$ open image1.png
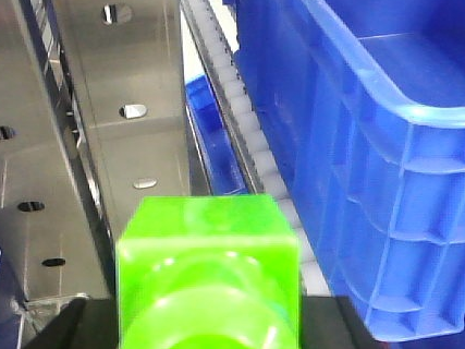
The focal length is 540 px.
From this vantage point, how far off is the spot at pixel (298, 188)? 42.2 cm.
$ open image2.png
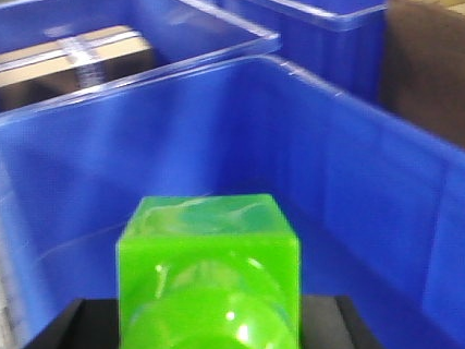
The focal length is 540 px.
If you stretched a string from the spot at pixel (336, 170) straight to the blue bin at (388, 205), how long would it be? 7.4 cm.
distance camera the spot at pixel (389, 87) 72.9 cm.
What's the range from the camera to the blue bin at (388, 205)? 48.2 cm.
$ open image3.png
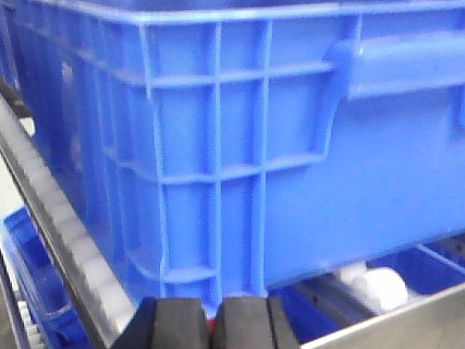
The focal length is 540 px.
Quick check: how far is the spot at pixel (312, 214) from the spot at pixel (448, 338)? 9.4 cm.
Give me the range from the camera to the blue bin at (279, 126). 27.2 cm.
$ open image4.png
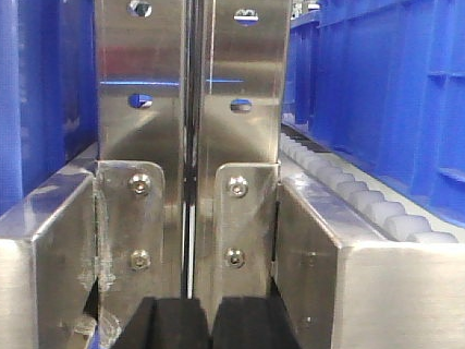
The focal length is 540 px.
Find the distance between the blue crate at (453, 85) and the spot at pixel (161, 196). 17.5 cm.
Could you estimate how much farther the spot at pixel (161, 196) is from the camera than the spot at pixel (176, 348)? 21.9 cm.
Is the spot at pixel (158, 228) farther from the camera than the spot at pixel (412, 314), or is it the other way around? The spot at pixel (158, 228).
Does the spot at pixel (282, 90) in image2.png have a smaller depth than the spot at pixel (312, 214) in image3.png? No.
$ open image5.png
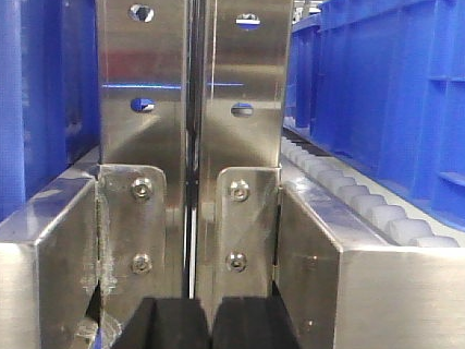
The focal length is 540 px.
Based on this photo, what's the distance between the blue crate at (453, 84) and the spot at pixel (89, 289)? 22.6 cm.
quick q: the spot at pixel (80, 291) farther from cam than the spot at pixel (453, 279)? Yes.
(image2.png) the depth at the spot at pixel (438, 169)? 42.4 cm.
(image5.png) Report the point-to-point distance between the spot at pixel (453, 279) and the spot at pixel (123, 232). 18.5 cm.
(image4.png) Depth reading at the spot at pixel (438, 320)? 20.9 cm.
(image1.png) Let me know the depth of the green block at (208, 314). 8.2 cm.
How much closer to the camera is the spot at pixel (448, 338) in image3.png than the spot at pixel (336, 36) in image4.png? 26.3 cm.
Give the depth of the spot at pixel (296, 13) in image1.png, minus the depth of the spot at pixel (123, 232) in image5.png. 4.8 cm.
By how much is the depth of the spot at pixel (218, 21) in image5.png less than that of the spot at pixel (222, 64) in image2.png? 31.0 cm.
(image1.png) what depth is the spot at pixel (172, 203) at 11.0 cm.
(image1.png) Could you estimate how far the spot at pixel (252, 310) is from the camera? 8.4 cm.
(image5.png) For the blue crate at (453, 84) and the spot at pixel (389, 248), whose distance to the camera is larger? The blue crate at (453, 84).
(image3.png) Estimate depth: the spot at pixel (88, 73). 30.4 cm.
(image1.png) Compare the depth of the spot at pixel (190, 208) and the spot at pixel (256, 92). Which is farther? The spot at pixel (256, 92).
